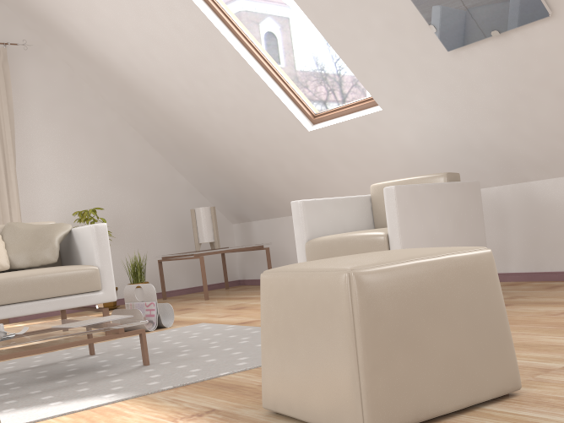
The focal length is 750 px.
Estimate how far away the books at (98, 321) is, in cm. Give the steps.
Edges: (52, 325), (134, 317)
Real size ≈ 34.8 cm
Size in pixels = √((134 − 52)² + (325 − 317)²) = 82 px
Distance from the camera = focal length × real size ÷ size in pixels = 750 × 34.8 ÷ 82 = 318.3 cm
